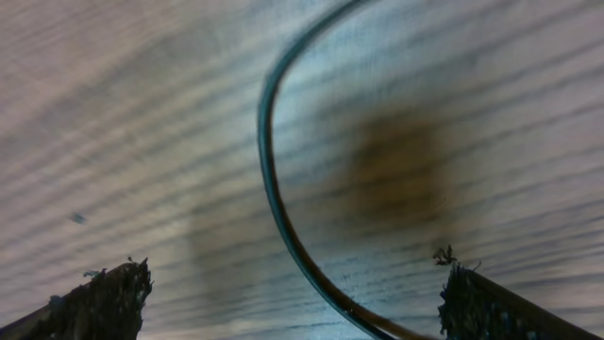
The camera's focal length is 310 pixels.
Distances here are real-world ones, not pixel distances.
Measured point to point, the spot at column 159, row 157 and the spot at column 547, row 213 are 0.142 metres apart.
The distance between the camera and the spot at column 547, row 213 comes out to 0.101 metres.
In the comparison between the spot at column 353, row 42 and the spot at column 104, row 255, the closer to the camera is the spot at column 353, row 42.
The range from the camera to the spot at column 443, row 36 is 0.098 metres.
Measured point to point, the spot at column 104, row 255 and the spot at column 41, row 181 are 0.043 metres apart.
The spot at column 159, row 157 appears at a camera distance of 0.123 metres.
